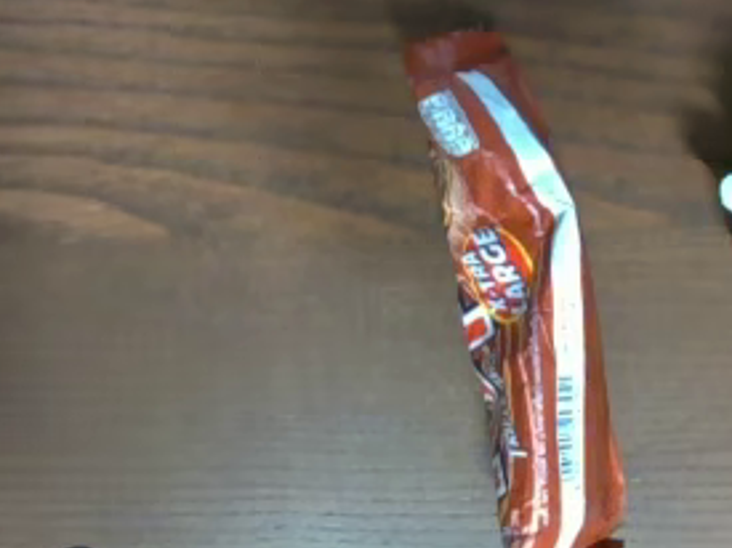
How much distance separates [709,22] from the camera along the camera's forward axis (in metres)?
0.28

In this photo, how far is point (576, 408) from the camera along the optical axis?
9.71 inches

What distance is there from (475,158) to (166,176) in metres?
0.10

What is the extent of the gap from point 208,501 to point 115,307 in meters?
0.07

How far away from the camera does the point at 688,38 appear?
0.917 feet

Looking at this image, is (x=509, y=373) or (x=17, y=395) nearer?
(x=509, y=373)

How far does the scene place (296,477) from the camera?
28.2cm

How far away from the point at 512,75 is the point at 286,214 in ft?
0.28

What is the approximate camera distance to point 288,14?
0.956 feet

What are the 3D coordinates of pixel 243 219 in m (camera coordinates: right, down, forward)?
(-0.037, -0.017, 0.288)

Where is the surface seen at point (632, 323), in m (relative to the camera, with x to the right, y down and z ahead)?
(0.088, 0.016, 0.275)

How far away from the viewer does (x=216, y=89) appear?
0.29 meters

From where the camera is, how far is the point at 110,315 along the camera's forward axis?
0.29m

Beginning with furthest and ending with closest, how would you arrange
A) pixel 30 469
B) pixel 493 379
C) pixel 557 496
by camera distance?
1. pixel 30 469
2. pixel 493 379
3. pixel 557 496

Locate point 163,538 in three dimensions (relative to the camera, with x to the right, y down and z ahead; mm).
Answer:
(-62, 83, 284)

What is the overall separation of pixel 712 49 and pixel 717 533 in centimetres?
16.3

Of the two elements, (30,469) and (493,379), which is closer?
(493,379)

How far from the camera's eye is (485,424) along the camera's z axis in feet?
0.91

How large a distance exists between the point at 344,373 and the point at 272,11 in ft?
0.39

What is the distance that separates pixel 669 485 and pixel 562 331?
0.07 m

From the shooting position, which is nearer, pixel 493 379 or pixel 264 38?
pixel 493 379

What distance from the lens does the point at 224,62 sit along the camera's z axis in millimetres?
292

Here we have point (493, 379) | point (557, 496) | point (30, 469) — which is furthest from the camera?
point (30, 469)
